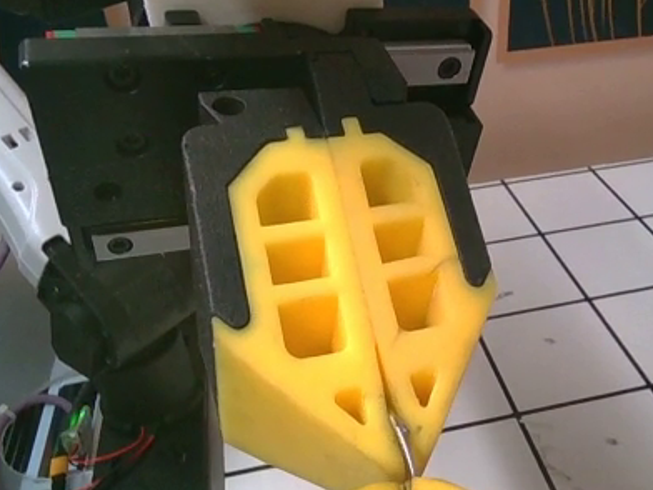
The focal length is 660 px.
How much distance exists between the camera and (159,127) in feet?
0.455

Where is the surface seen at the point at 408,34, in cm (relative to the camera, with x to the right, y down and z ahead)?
(1.9, -4.9, 15.3)

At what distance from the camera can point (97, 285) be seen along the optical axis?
0.373m

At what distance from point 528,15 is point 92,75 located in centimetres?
64.4

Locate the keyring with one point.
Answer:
[402, 442]

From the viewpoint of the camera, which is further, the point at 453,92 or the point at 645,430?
the point at 645,430

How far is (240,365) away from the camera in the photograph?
105 millimetres

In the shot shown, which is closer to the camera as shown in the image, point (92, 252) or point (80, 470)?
point (92, 252)

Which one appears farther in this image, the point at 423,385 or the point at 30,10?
the point at 30,10

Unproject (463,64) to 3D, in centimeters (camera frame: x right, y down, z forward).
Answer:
(3.3, -4.3, 15.8)

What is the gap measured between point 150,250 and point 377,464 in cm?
9.4

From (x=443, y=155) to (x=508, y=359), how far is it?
0.384 m

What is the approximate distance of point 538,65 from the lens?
27.91 inches

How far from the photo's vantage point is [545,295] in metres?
0.533

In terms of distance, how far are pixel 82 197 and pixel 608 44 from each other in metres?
0.698

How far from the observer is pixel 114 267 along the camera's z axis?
15.04 inches

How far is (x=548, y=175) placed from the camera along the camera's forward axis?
0.692 m

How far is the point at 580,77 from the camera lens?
28.38 inches
